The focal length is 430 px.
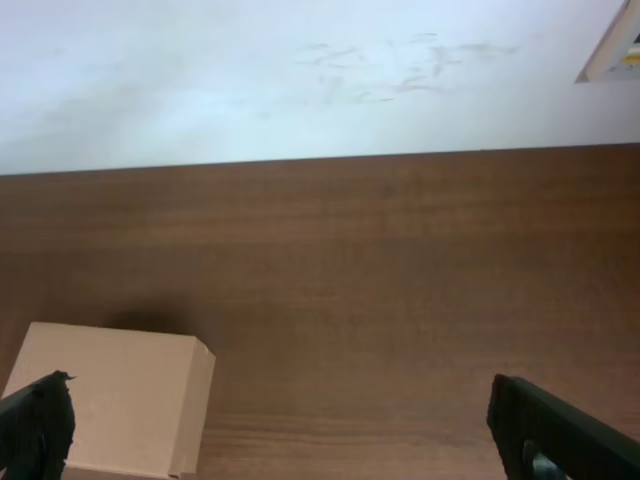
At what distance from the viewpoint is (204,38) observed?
510 mm

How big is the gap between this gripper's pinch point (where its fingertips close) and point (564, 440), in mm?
52

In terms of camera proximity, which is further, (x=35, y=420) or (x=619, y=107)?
(x=619, y=107)

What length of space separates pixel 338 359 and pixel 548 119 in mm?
466

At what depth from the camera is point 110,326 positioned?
57.0cm

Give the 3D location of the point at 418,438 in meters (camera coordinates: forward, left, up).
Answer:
(0.503, -0.111, -0.226)

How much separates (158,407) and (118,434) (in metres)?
0.04

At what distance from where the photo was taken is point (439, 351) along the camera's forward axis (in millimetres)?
551

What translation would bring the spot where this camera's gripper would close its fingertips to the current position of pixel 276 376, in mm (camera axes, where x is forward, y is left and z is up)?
(442, 47, -136)

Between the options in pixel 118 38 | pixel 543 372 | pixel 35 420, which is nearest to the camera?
pixel 35 420

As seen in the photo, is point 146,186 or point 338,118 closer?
point 338,118

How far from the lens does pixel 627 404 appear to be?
0.52 meters

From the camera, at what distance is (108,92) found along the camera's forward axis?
22.47 inches

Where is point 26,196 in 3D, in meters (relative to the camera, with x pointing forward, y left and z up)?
(0.680, 0.491, 0.072)

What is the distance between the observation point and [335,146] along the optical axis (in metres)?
0.69

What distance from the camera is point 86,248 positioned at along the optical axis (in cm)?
62.9

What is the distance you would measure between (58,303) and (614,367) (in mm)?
726

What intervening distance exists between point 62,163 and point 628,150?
0.91m

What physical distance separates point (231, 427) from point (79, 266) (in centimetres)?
33.1

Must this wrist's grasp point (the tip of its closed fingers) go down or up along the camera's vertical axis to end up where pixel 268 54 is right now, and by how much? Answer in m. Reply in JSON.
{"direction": "up", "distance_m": 0.268}

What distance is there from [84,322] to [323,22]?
498 millimetres

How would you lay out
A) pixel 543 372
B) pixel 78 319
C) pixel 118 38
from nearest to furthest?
1. pixel 118 38
2. pixel 543 372
3. pixel 78 319

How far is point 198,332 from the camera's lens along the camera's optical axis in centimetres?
56.5

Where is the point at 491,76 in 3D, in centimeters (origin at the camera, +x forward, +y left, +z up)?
(58.5, -22.4, 21.5)

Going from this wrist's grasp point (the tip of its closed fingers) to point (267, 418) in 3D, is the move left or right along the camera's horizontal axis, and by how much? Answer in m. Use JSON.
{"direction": "left", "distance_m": 0.056}

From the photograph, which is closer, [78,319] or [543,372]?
[543,372]

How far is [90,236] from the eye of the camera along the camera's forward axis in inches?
25.19
